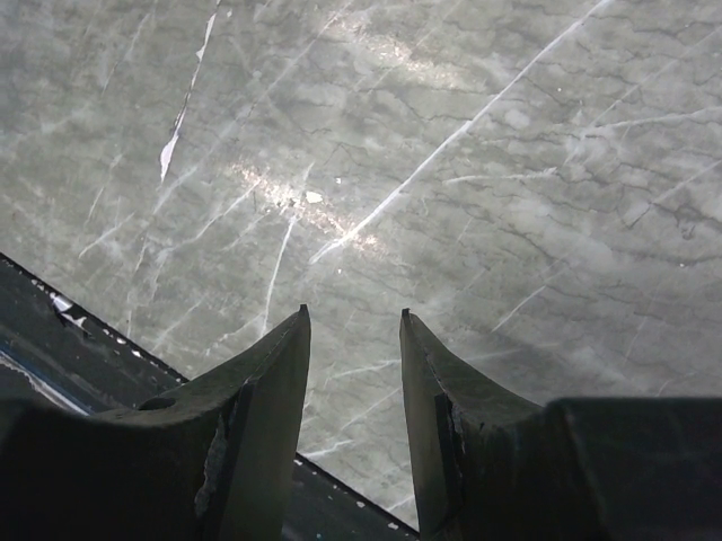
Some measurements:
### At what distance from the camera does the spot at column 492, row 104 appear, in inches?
7.3 inches

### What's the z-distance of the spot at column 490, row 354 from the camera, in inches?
8.1 inches

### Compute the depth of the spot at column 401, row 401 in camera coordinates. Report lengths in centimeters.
22.4 centimeters

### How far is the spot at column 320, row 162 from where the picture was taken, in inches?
8.4 inches

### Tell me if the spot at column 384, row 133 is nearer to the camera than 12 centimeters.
no

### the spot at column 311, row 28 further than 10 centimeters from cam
yes

